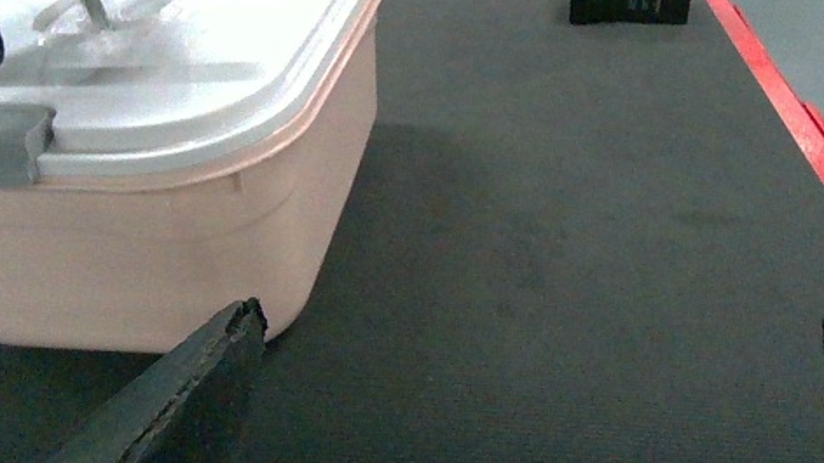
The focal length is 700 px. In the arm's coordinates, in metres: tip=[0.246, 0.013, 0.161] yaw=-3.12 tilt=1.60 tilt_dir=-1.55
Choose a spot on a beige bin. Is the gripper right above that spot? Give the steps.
Beige bin: at (178, 189)
Going straight down, the gripper lands: below the picture
Error right in the picture ≈ -0.132 m
Error up in the picture ≈ 0.167 m
Picture right, in the arm's axes = (cos(yaw), sin(yaw)) = (cos(-3.12), sin(-3.12)) = (-1.000, -0.022)
Picture up, in the arm's axes = (-sin(yaw), cos(yaw)) = (0.022, -1.000)
Move = error right × picture right + error up × picture up = -0.132 × (-1.000, -0.022) + 0.167 × (0.022, -1.000) = (0.136, -0.164) m
Goal = tip + move = (0.246, 0.013) + (0.136, -0.164) = (0.382, -0.151) m
Distance to move = √(0.136² + (-0.164)²) = 0.213 m
Lined up (within 0.02 m)? 0.213 ≥ 0.02, so no
